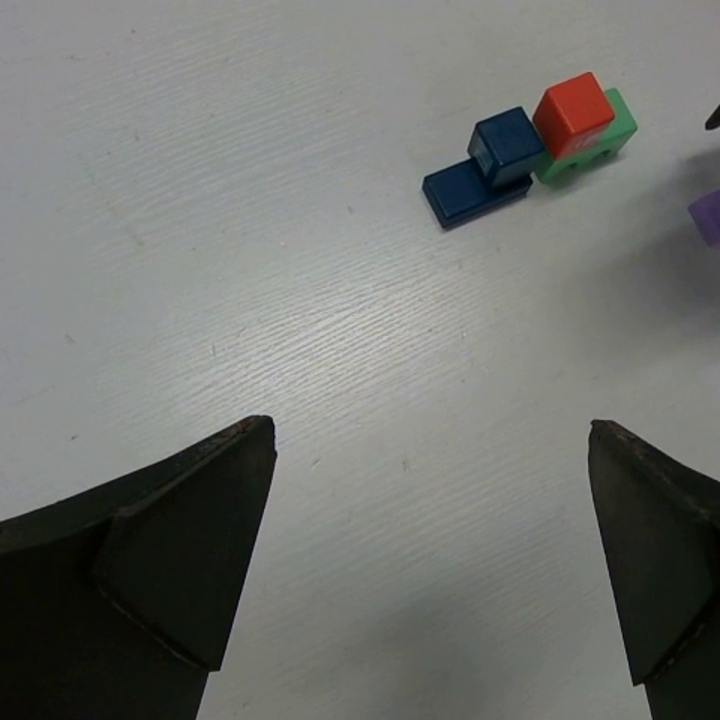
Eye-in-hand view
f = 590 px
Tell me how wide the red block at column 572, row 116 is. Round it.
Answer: 4 centimeters
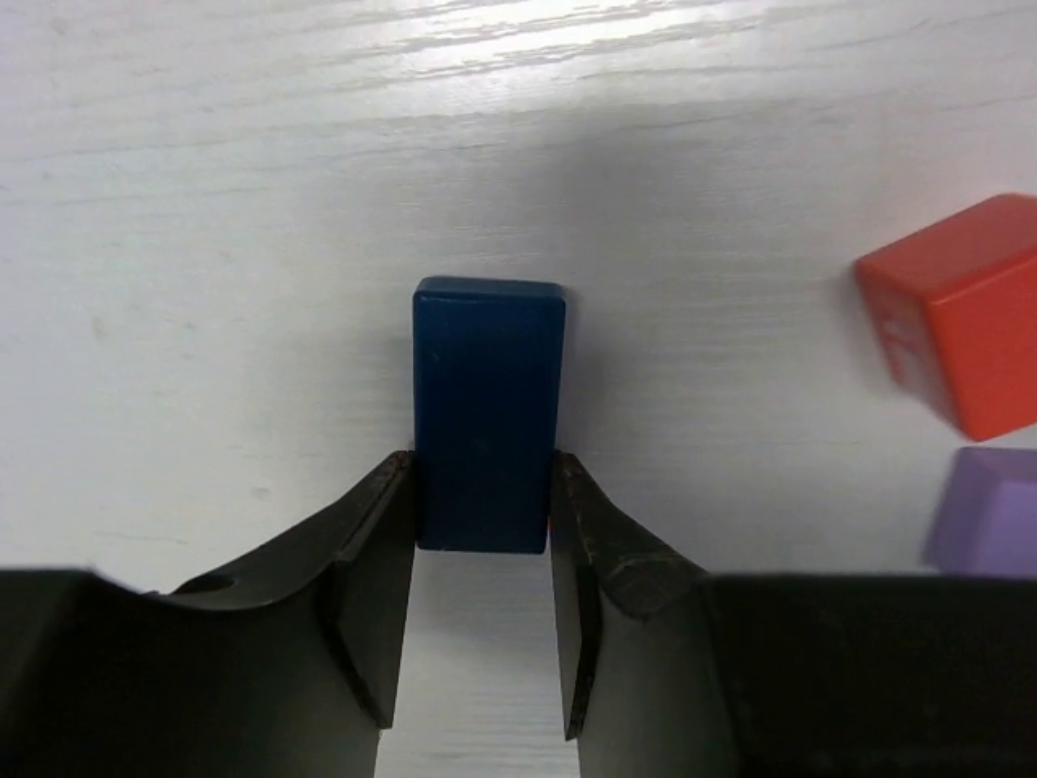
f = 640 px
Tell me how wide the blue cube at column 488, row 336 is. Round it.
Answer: 3 centimeters
